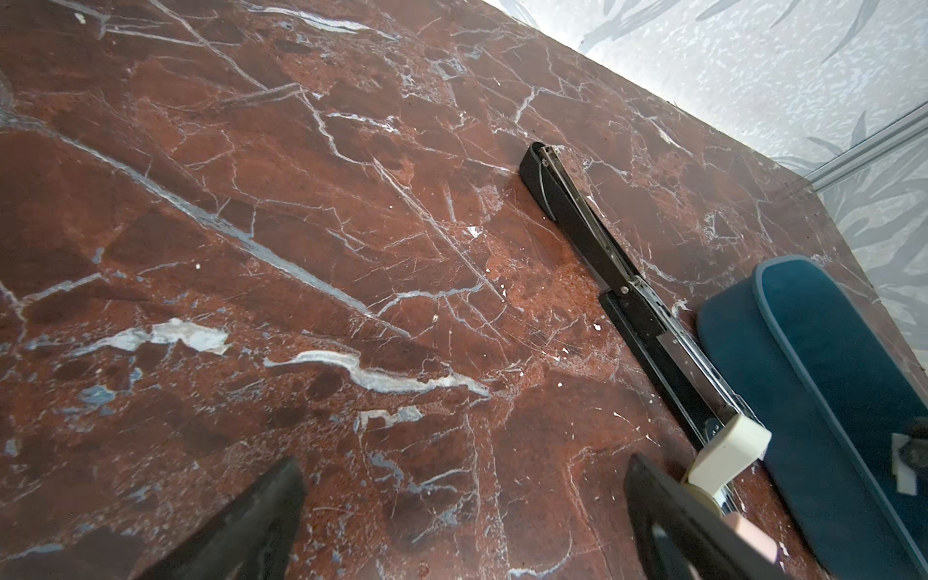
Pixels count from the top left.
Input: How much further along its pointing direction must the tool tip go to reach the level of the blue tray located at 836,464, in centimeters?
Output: 8.5cm
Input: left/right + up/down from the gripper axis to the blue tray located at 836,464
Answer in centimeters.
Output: 26.0cm right, 11.4cm down
